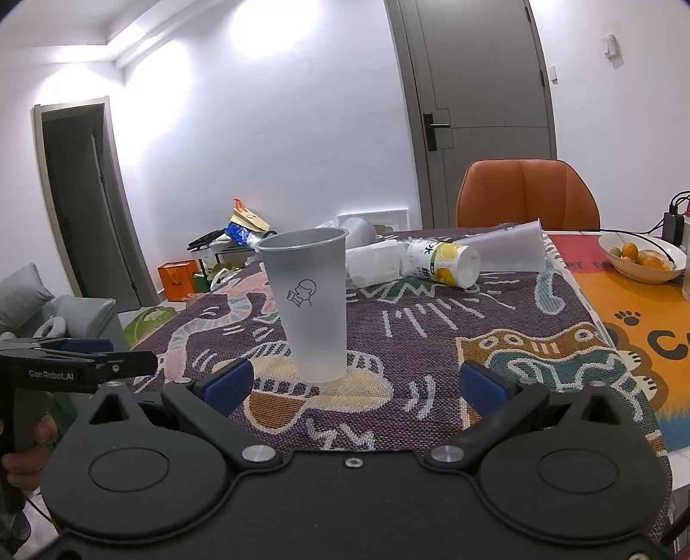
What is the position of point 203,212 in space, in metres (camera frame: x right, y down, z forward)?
(-1.142, -0.542, 2.231)

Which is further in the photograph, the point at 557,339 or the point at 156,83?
the point at 156,83

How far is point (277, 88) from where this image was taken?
172.3 cm

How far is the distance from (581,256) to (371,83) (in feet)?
5.222

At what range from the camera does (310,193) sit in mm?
1978

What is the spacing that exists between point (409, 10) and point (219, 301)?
188.8 centimetres

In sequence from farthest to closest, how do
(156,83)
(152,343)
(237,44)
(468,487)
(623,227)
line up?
(156,83), (237,44), (623,227), (152,343), (468,487)

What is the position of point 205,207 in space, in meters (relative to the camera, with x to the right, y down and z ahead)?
(-1.120, -0.571, 2.212)

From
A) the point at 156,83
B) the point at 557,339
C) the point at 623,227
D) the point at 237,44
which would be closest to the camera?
the point at 557,339

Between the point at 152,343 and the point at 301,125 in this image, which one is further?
the point at 301,125

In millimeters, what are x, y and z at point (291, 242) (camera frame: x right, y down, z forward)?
(-58, -38, 294)

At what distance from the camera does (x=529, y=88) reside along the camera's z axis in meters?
1.370

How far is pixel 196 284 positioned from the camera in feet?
7.595

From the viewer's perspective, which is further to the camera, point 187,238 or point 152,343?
point 187,238

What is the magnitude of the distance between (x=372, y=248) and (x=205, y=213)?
7.087ft

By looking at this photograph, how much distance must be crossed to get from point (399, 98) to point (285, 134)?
29.02 inches

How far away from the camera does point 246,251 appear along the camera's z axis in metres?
2.045

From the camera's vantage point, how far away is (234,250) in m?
2.099

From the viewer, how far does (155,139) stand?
2059 millimetres

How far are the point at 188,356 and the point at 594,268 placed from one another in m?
0.654

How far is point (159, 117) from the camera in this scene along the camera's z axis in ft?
6.443

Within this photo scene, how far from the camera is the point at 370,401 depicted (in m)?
0.276

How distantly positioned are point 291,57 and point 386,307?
190.4 cm
